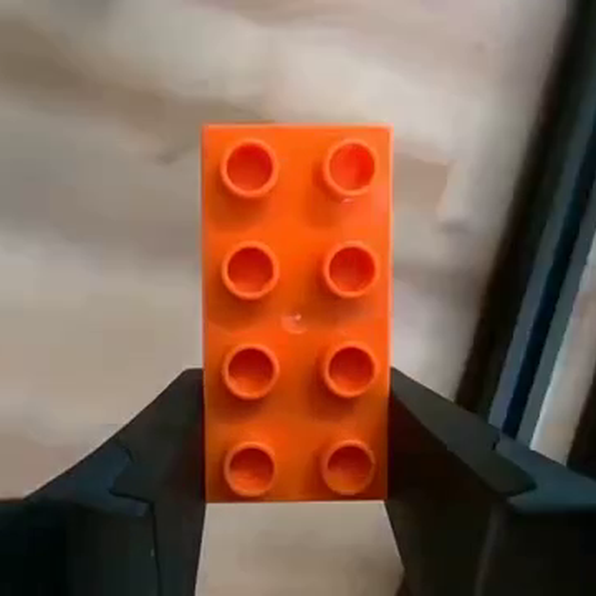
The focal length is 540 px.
Input: How wide must the gripper open to fit around the orange brick? Use m. No need to be exact. Just the number.
Output: 0.03
Input: The length of the orange brick is what? Use m. No need to be exact. Just the number.
Output: 0.06
Input: Can you tell how far the orange brick is from the camera? Use m. No need to be exact. Just the number.
Output: 0.08
